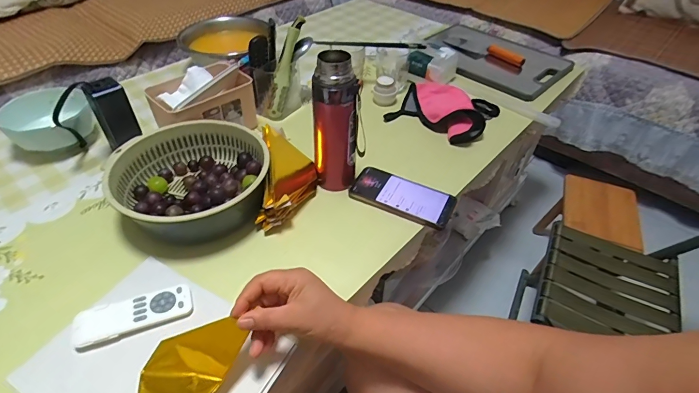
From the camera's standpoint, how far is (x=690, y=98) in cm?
111.3

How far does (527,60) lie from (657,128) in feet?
1.874

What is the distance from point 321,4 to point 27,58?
1136 millimetres

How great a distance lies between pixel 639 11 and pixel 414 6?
2.899 feet

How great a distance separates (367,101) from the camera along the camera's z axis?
2.752ft

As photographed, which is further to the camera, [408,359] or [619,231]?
[619,231]

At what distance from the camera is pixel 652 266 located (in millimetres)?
830

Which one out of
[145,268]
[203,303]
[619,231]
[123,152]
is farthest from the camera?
[619,231]

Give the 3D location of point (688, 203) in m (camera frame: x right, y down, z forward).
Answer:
(1.098, 0.021, 1.242)

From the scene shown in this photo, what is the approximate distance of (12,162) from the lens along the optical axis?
677 mm

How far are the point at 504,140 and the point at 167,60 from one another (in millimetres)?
1189

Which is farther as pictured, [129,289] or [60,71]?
[60,71]

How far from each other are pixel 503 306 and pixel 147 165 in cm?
113.9

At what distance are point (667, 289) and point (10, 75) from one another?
169.5 centimetres

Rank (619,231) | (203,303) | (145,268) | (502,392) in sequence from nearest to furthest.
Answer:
(502,392) → (203,303) → (145,268) → (619,231)

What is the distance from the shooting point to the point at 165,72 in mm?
884

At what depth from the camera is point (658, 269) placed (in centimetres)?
82.5

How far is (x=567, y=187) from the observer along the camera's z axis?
3.478 ft

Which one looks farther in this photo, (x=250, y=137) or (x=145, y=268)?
(x=250, y=137)

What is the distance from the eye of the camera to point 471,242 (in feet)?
3.288

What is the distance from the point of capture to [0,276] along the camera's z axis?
50.7 cm

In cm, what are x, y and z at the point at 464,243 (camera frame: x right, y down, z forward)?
(30.5, 12.3, 101.3)

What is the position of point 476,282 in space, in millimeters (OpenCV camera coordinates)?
(415, 283, 1257)
